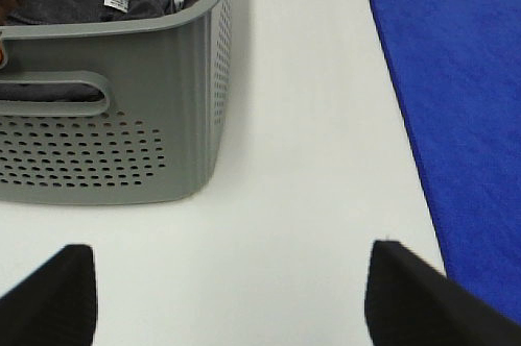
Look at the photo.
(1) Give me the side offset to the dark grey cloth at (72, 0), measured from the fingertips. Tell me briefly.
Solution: Around 14.5 centimetres left.
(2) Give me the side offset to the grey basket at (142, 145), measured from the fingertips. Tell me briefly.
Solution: Around 5.8 centimetres left.
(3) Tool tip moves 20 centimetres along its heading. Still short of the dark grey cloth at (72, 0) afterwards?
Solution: yes
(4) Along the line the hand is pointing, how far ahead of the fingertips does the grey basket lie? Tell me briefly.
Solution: Looks like 23.6 centimetres.
